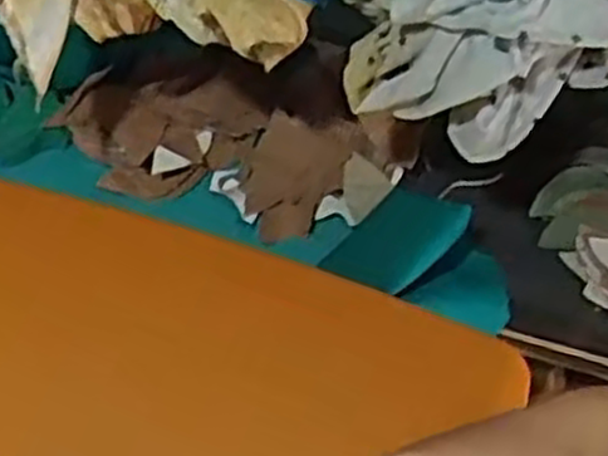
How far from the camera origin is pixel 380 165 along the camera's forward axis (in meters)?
0.847

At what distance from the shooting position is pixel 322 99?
2.890ft

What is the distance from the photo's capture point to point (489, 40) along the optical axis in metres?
0.593

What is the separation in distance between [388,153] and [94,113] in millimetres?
269

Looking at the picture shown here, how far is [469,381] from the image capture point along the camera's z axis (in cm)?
63.3

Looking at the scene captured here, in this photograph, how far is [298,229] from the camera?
83.8cm

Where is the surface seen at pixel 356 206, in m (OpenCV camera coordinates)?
(0.047, -0.019, 0.826)

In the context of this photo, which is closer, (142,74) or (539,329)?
(539,329)

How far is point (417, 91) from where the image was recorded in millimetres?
635

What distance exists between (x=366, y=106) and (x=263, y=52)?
8.2 cm

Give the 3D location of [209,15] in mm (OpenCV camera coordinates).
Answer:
(-64, -143, 628)

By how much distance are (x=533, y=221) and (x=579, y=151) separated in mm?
76

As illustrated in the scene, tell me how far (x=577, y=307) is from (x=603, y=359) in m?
0.049

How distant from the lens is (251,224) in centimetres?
83.6

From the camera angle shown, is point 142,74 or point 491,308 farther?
point 142,74

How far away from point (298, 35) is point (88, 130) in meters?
0.300

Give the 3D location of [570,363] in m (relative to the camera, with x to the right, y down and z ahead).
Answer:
(0.232, 0.118, 0.804)

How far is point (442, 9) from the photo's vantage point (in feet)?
1.947

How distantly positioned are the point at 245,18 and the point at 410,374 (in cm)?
26.2

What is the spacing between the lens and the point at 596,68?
60.9cm
